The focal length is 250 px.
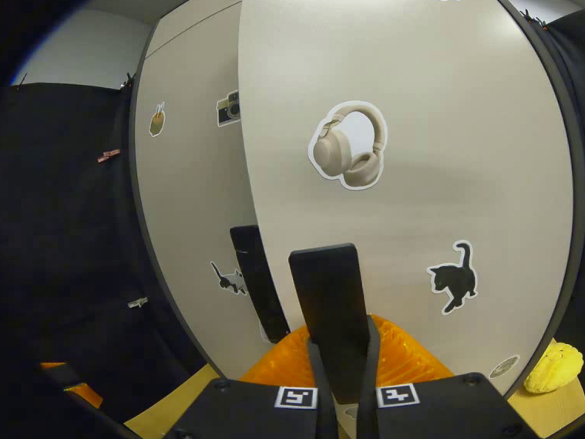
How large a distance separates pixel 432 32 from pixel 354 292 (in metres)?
0.171

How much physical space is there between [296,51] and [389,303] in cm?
17.3

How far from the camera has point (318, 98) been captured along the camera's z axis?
111 millimetres

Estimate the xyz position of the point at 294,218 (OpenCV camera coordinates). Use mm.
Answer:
(1, 0, 125)

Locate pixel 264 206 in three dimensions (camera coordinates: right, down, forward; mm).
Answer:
(-15, -8, 127)

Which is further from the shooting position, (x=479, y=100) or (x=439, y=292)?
(x=439, y=292)

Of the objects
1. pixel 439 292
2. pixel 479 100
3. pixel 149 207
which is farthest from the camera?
pixel 149 207

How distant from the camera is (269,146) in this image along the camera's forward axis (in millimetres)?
121

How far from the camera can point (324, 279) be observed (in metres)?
0.107

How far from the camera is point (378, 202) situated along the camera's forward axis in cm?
11.7

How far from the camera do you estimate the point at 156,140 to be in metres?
0.269

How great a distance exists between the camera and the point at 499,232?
0.344ft

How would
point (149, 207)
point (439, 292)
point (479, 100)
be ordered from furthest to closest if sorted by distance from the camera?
point (149, 207) > point (439, 292) > point (479, 100)

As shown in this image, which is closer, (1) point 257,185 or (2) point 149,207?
(1) point 257,185

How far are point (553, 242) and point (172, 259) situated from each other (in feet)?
1.284

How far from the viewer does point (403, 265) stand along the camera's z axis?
0.122 metres

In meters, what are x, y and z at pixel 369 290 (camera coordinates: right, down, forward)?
(0.042, 0.046, 0.128)

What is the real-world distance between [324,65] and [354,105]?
0.103 ft

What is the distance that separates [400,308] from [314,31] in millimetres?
194

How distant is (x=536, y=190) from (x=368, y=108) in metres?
0.115

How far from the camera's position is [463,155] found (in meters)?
0.101

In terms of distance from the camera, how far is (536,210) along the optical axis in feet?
0.307
